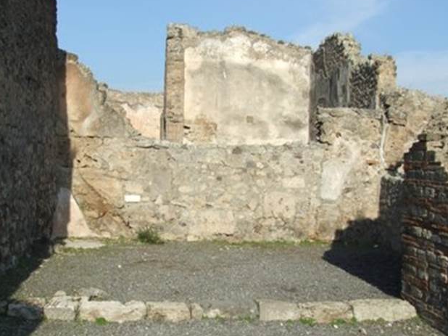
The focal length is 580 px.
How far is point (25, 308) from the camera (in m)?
5.312
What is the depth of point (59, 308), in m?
5.379
